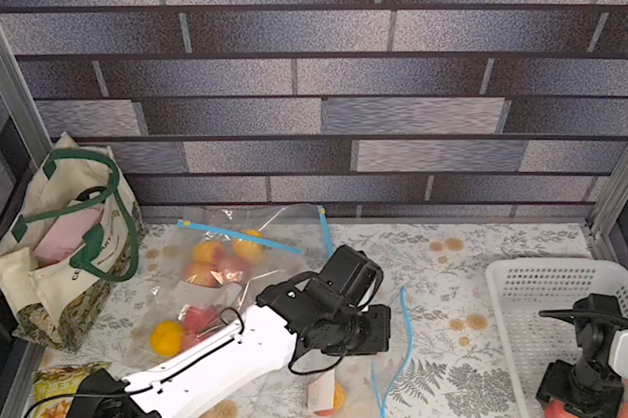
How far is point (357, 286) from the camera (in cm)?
66.7
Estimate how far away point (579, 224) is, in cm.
124.1
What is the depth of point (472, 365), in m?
1.007
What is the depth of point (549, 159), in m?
1.159
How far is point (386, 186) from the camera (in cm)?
121.2
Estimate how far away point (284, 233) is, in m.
1.219
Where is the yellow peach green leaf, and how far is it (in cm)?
(247, 248), 110.1 cm
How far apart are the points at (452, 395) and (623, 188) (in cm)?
61.1
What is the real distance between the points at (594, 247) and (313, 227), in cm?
62.9
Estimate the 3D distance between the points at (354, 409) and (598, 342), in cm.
39.3
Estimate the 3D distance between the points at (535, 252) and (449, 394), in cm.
41.4
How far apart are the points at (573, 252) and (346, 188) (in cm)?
51.0
